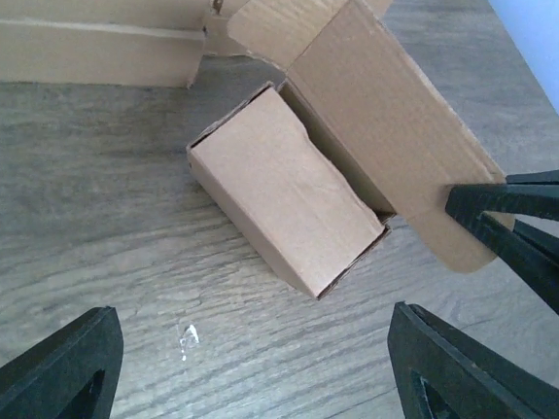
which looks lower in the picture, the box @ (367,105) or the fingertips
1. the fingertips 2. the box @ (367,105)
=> 1
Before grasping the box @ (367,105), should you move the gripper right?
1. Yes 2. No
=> 1
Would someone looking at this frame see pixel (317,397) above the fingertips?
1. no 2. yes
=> 1
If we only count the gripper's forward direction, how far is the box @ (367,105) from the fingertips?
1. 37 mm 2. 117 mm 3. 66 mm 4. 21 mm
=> 2
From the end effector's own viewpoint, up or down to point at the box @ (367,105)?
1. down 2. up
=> 2
